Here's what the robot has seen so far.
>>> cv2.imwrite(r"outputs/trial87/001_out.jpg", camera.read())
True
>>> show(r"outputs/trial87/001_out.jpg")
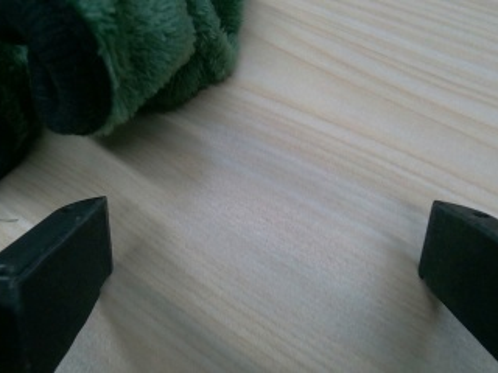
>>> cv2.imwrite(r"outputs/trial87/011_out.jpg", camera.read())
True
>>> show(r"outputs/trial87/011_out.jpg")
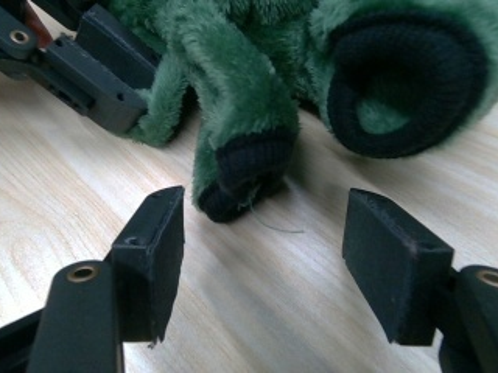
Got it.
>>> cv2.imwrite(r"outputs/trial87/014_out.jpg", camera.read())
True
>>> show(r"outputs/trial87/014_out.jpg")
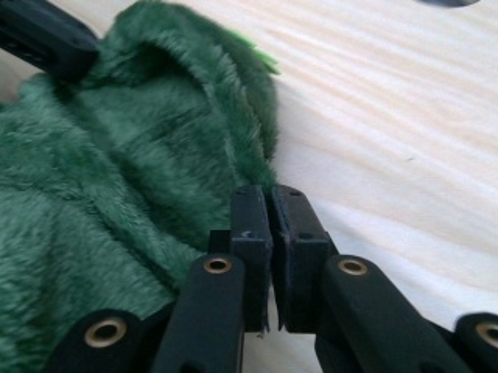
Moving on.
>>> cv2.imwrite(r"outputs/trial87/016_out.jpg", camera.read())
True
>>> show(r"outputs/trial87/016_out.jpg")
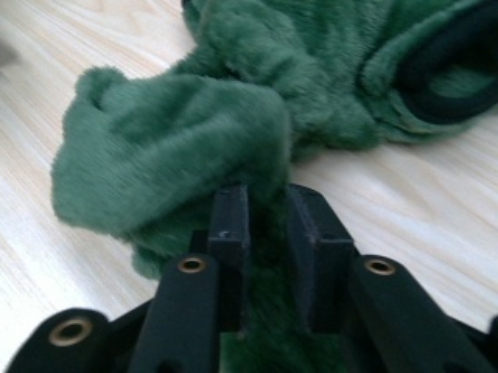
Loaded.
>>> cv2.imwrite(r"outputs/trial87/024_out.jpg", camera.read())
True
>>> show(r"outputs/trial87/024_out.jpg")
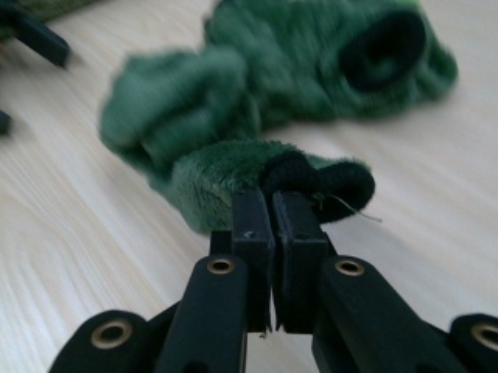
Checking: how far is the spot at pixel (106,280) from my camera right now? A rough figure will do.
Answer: About 163 mm
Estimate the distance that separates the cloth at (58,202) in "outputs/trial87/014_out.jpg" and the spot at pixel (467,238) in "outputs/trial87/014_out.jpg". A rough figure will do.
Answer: About 145 mm
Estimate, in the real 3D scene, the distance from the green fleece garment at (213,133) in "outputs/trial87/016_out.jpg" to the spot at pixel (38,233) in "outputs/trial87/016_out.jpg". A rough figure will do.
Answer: About 108 mm
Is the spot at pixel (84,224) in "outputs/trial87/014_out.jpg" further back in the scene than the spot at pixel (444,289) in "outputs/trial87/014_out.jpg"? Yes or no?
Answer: No
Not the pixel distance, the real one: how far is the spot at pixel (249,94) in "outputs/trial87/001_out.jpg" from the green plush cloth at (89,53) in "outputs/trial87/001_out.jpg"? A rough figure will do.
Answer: About 67 mm
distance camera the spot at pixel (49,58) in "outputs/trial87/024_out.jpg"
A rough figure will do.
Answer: About 268 mm
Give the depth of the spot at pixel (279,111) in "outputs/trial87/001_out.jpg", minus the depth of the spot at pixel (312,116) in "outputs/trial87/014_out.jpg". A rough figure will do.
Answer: -35 mm
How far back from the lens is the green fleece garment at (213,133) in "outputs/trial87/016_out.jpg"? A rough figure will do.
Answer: About 89 mm
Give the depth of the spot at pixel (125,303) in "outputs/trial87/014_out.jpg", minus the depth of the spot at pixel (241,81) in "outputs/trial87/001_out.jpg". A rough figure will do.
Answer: -45 mm
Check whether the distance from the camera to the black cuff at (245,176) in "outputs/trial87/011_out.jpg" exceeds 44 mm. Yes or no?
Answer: Yes
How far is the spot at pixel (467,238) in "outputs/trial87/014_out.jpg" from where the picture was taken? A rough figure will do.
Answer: About 133 mm
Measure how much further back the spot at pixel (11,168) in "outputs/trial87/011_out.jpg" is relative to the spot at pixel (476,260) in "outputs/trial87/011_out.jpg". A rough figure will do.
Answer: About 37 mm
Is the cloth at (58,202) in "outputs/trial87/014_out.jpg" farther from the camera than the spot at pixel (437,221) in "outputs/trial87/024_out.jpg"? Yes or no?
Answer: No
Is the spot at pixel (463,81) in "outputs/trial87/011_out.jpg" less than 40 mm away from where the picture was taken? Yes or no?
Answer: No
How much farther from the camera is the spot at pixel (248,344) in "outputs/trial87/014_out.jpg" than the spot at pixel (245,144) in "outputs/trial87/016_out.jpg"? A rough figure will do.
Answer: 27 mm
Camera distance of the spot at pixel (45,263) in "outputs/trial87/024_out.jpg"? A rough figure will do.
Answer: About 169 mm
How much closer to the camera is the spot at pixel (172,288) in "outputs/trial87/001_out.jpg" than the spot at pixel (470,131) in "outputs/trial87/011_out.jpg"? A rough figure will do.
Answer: 39 mm
